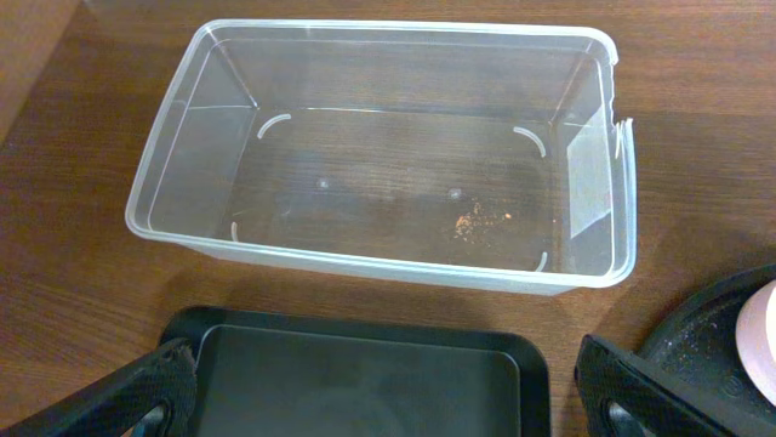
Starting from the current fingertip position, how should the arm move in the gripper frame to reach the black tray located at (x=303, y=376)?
6.5cm left, 16.7cm down, 14.5cm forward

